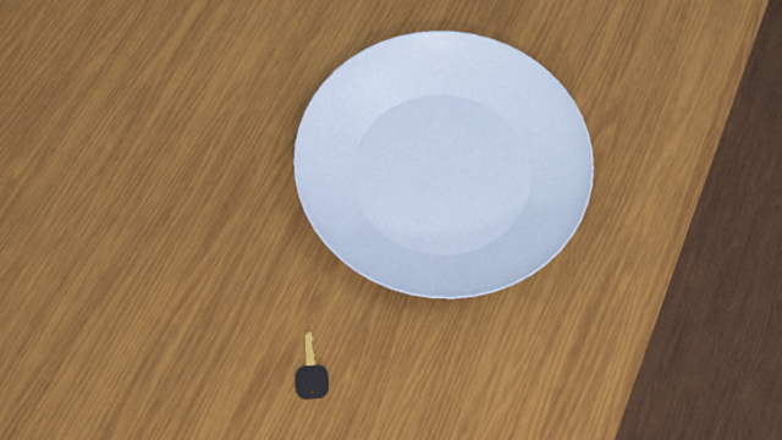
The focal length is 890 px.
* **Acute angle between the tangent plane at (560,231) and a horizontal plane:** 38°
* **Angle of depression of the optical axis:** 67°
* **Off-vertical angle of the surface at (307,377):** 90°
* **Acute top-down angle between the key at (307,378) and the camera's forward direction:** 4°
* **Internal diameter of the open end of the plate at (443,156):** 0.256 metres
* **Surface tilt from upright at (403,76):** 62°
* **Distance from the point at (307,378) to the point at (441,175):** 0.216 metres
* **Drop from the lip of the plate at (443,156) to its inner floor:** 0.031 metres
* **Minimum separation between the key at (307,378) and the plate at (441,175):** 0.065 metres
